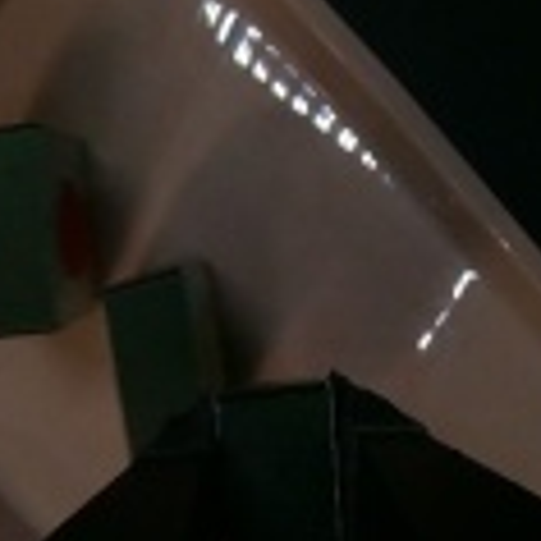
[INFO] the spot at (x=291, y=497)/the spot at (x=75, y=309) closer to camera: spot at (x=291, y=497)
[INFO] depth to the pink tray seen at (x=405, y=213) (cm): 20.0
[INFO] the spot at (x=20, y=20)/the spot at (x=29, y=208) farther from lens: spot at (x=20, y=20)
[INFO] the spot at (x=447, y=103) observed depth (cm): 20.0
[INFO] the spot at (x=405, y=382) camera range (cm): 20.4
